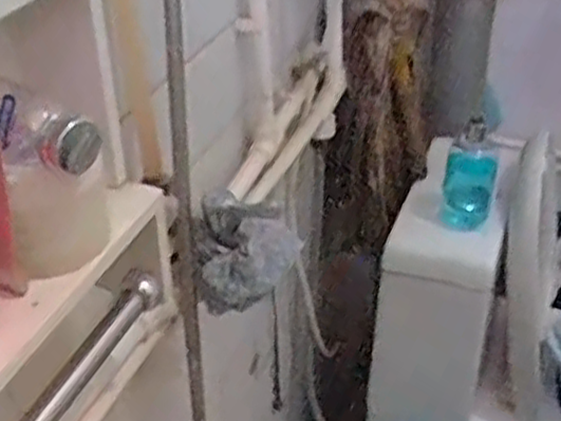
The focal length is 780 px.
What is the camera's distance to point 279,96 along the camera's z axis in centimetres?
103.0

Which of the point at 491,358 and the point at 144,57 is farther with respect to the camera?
the point at 491,358

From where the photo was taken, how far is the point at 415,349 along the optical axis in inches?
49.07

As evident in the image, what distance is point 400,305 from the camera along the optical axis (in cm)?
121.4

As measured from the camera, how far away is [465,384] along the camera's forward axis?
1.243 m

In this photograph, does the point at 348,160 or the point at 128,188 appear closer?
the point at 128,188

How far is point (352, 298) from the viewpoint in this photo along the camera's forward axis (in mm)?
1243

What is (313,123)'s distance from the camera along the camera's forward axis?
110.1cm

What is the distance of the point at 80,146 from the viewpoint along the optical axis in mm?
393

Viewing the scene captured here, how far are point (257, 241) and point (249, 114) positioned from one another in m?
0.285

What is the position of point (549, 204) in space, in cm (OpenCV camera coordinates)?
(46.2, -1.0, 136.1)

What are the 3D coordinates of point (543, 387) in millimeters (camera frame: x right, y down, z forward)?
(399, 269, 1205)

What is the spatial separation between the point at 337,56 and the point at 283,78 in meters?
0.097

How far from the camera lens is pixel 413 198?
1206mm

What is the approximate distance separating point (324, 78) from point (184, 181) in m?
0.511

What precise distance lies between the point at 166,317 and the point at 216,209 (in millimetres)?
115

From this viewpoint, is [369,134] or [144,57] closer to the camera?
[144,57]

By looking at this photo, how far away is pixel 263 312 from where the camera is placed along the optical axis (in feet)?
3.775

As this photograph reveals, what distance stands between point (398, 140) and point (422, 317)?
0.903 ft

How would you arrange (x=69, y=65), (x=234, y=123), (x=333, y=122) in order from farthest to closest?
1. (x=333, y=122)
2. (x=234, y=123)
3. (x=69, y=65)

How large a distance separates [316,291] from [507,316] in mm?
294

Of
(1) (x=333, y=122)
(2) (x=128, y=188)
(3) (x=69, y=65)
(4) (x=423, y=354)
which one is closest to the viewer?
(3) (x=69, y=65)

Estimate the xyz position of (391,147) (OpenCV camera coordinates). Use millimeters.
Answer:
(168, -95, 1195)
